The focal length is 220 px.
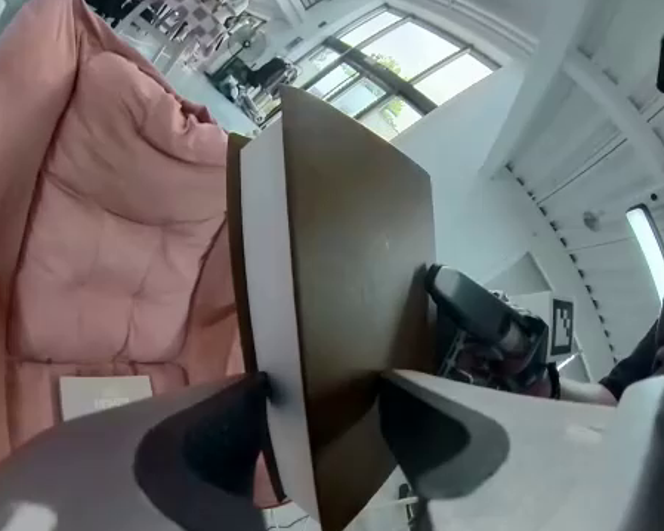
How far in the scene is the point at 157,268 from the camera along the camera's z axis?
35.6 cm

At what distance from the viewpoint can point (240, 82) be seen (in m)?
3.753

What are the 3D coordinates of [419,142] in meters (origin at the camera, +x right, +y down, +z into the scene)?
(1.271, -1.770, 2.862)

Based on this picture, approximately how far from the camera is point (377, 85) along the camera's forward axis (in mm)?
3404

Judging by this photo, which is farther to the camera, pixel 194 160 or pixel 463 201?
pixel 463 201

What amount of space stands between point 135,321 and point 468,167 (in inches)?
137.23

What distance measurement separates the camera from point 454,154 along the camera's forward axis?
267.5cm

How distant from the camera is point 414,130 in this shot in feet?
9.473

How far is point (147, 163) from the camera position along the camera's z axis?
0.262 meters

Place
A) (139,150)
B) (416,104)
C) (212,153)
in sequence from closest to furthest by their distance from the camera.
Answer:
1. (139,150)
2. (212,153)
3. (416,104)

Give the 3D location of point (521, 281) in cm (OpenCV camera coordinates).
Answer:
(238.0, 20.7, 232.5)

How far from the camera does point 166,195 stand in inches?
12.48

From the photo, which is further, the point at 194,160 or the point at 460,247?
the point at 460,247

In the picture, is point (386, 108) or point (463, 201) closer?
point (463, 201)

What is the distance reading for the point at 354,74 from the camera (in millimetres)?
3553

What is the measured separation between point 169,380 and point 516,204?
11.549 ft

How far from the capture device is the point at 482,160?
253.0cm

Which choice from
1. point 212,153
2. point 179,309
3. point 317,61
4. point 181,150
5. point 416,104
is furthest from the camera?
point 317,61

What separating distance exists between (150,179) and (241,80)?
5492 mm

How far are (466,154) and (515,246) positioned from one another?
4.532 feet

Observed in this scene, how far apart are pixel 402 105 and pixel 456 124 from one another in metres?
1.104

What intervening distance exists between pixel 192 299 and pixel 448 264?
112.46 inches

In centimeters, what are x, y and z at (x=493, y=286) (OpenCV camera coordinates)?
(202.5, 26.1, 245.7)
